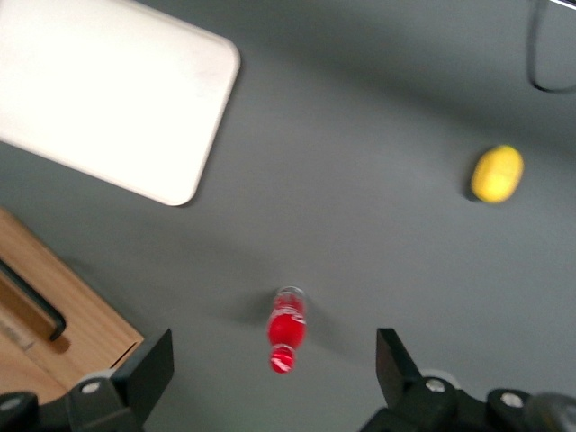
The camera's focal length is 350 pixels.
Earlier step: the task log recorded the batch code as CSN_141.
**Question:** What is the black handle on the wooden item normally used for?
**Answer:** It is normally used for pulling something open or closed.

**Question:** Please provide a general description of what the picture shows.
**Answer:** The picture shows a grey surface holding a pale rectangular item with rounded corners, a small red bottle, a yellow oval object and part of a wooden piece with a black handle, with dark gripper parts at the bottom edge.

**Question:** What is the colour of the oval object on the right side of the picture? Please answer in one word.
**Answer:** Yellow

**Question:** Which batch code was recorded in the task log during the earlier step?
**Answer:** The recorded batch code was CSN_141.

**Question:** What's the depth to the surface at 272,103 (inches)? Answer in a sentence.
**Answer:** Looking through the camera, the surface at 272,103 is about 21.1 in away.

